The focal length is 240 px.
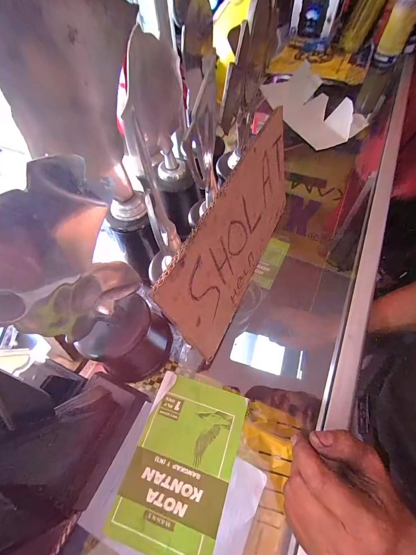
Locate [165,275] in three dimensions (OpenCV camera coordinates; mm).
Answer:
(-32, 0, 187)

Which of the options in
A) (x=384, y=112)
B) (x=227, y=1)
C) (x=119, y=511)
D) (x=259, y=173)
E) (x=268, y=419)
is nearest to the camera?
(x=119, y=511)

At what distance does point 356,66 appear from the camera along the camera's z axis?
670mm

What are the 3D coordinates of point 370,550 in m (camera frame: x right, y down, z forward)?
(0.112, 0.188, 0.148)

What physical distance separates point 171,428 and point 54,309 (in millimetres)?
179

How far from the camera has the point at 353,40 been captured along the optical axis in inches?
27.68

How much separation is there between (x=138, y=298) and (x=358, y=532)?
0.260 meters

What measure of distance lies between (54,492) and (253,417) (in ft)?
0.914

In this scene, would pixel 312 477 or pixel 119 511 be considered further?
pixel 119 511

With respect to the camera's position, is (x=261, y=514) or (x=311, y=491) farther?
(x=261, y=514)

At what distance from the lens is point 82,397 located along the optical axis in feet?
0.809

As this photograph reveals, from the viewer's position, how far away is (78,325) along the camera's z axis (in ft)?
0.696

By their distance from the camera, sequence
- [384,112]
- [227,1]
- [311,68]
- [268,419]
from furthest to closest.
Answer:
[384,112], [311,68], [227,1], [268,419]

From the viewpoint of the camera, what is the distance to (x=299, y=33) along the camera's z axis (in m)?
0.718

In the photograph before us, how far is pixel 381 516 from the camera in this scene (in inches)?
5.97

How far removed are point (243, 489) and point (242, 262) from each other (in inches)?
12.49

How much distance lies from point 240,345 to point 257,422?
0.529 feet

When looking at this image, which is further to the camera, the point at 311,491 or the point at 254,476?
the point at 254,476

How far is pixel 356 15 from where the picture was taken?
685 millimetres

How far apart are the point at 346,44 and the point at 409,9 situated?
14.1 cm

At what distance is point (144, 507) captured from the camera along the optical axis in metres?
0.225

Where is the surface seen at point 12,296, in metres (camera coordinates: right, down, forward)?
(-0.123, 0.014, 0.158)

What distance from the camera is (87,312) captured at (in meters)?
0.214
